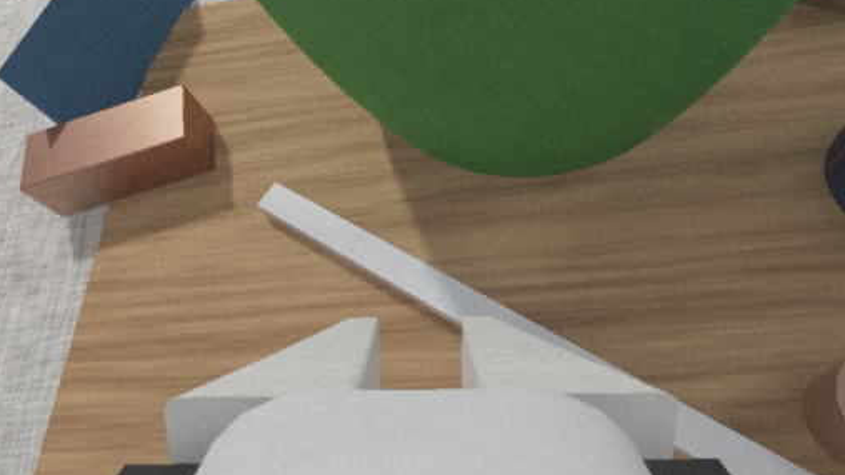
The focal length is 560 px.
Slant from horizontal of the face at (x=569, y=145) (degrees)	73
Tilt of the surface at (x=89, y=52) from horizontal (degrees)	79
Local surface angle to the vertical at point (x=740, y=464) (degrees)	90
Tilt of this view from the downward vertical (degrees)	27
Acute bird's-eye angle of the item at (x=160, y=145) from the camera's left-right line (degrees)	14
